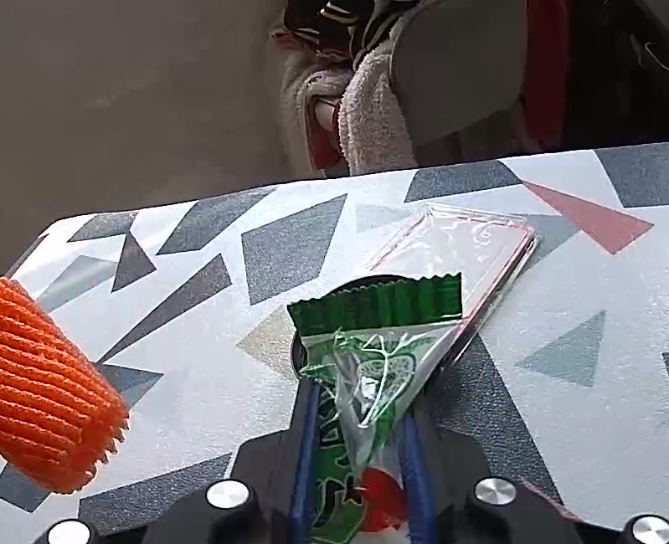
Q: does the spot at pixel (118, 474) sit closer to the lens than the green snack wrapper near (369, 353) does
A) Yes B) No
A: B
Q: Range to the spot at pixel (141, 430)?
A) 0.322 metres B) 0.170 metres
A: A
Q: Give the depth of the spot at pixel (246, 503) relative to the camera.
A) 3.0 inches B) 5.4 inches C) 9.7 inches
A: A
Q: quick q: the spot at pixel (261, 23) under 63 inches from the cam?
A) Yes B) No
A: A
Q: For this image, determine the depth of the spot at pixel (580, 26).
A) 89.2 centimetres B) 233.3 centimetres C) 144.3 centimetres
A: A
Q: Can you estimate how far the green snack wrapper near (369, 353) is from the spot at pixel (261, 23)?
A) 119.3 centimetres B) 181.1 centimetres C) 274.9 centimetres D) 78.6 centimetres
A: A
